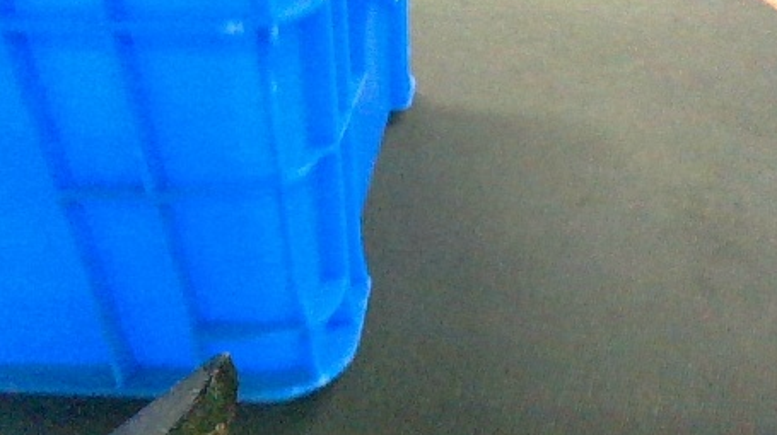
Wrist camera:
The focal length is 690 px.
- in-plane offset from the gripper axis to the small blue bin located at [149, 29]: Left by 87 mm, then up by 25 mm.
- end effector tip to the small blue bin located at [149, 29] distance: 136 mm.
